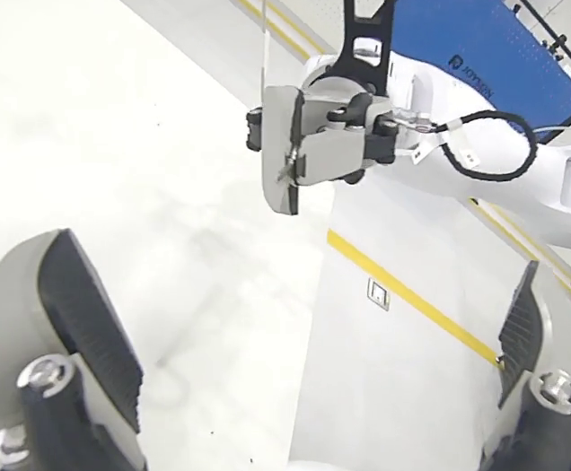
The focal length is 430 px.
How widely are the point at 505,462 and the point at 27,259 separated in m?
0.097

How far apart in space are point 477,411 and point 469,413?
0.063m

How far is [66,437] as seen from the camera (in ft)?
0.224

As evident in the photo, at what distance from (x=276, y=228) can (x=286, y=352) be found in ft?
0.537

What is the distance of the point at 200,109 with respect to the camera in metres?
0.575

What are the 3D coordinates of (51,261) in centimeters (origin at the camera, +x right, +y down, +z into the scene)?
(-4.8, 0.5, 9.0)

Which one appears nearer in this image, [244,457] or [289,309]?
[244,457]

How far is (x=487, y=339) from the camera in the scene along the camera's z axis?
7.221ft

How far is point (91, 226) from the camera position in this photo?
0.367m

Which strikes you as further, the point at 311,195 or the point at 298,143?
the point at 311,195

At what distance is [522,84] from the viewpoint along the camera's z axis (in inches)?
104.82

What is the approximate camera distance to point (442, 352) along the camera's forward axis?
1891 mm

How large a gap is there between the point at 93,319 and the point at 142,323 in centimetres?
26.6

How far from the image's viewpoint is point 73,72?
46.2 centimetres

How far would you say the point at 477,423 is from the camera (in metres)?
1.735

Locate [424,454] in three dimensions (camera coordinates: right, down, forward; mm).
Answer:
(487, 772, 1447)

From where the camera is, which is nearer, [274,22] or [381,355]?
[381,355]
